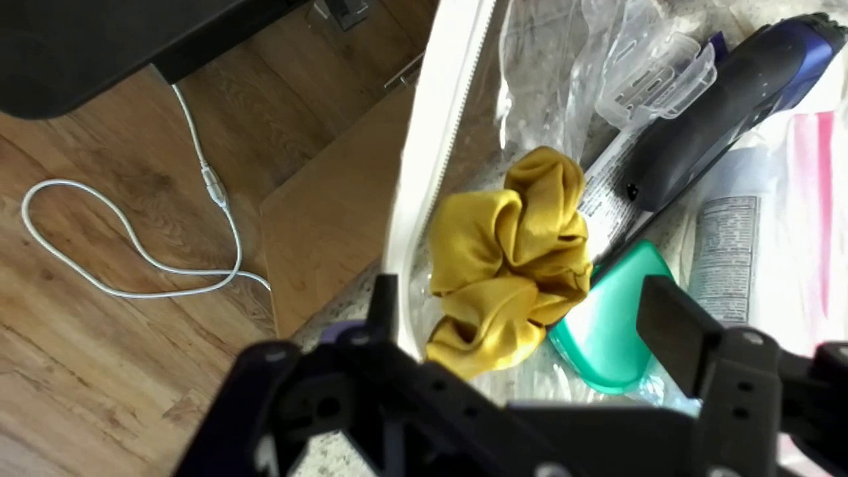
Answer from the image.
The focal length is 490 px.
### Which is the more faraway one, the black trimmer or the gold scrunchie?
the black trimmer

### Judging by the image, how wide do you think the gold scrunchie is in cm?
about 6.5 centimeters

